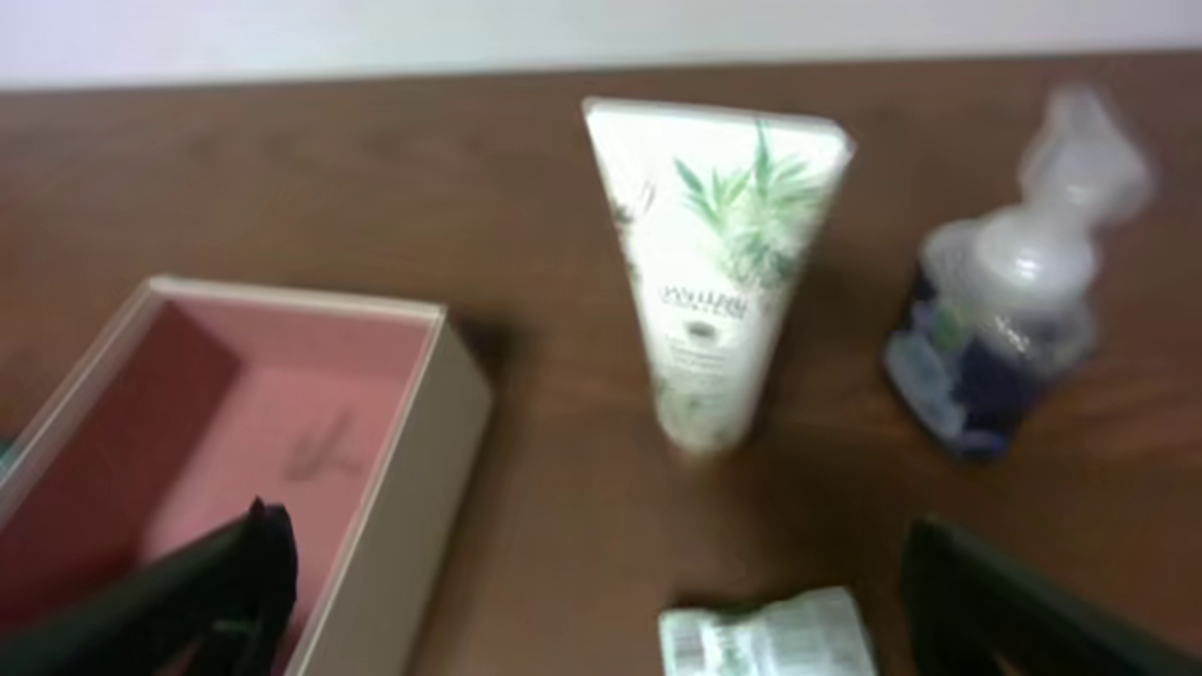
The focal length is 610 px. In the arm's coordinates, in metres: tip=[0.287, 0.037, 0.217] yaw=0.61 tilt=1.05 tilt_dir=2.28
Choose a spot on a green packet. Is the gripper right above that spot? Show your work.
Green packet: at (799, 637)
Going straight down, the gripper lands: below the image
Offset right in the image ≈ 0.052 m
Offset up in the image ≈ 0.016 m
Image right, in the arm's axes = (cos(yaw), sin(yaw)) = (cos(0.61), sin(0.61)) = (0.820, 0.573)
Image up, in the arm's axes = (-sin(yaw), cos(yaw)) = (-0.573, 0.820)
Move = offset right × image right + offset up × image up = 0.052 × (0.820, 0.573) + 0.016 × (-0.573, 0.820) = (0.033, 0.043) m
Target = tip + move = (0.287, 0.037) + (0.033, 0.043) = (0.320, 0.080) m
Length of the move = √(0.033² + 0.043²) = 0.054 m
Lined up (within 0.02 m)? 0.054 ≥ 0.02, so no
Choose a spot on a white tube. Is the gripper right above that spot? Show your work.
White tube: at (720, 177)
Going straight down, the gripper lands: below the image
Offset right in the image ≈ 0.031 m
Offset up in the image ≈ 0.118 m
Image right, in the arm's axes = (cos(yaw), sin(yaw)) = (cos(0.61), sin(0.61)) = (0.820, 0.573)
Image up, in the arm's axes = (-sin(yaw), cos(yaw)) = (-0.573, 0.820)
Move = offset right × image right + offset up × image up = 0.031 × (0.820, 0.573) + 0.118 × (-0.573, 0.820) = (-0.042, 0.115) m
Target = tip + move = (0.287, 0.037) + (-0.042, 0.115) = (0.245, 0.152) m
Length of the move = √((-0.042)² + 0.115²) = 0.122 m
Lined up (within 0.02 m)? 0.122 ≥ 0.02, so no
